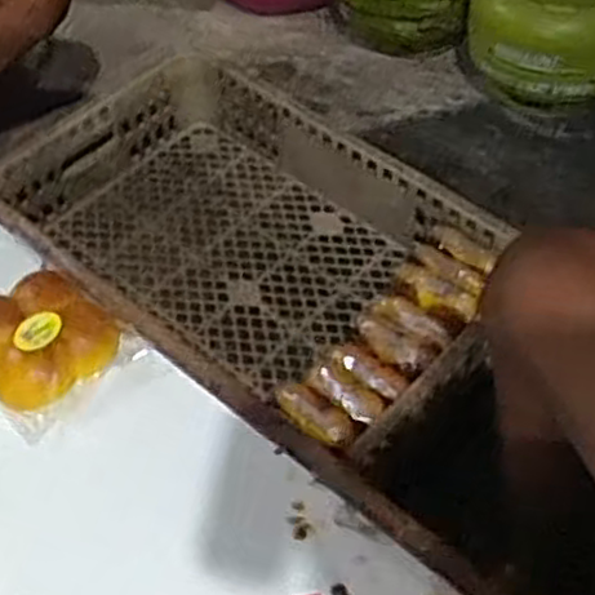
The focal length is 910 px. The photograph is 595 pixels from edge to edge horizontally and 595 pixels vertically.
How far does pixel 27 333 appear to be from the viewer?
765mm

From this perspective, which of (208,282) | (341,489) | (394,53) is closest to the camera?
(341,489)

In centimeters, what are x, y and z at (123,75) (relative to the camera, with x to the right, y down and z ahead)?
(-28.6, -36.4, 149.1)

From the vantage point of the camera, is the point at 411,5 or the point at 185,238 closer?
the point at 185,238

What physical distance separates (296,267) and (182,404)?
44.8 centimetres

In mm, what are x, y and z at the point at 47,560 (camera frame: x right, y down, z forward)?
(-182, 191, 701)

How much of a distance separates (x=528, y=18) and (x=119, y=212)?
62.0 cm

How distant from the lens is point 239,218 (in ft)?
4.055

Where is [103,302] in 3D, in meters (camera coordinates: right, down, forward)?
(-0.169, 0.004, 0.814)

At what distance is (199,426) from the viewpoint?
29.59 inches

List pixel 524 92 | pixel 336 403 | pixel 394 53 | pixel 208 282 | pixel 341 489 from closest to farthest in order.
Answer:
pixel 341 489 → pixel 336 403 → pixel 208 282 → pixel 524 92 → pixel 394 53

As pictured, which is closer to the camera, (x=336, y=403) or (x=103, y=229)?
(x=336, y=403)

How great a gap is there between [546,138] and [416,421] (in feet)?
1.967

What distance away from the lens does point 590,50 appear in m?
1.234

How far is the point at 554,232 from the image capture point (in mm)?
596

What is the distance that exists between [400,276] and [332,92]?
49.7cm

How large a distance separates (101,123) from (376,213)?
388 millimetres

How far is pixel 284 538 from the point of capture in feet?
2.295

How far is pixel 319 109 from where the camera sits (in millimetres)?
1390

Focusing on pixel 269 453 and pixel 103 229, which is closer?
pixel 269 453

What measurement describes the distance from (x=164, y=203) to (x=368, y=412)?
0.480 meters

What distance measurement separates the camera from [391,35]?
4.552ft

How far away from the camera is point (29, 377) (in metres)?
0.763
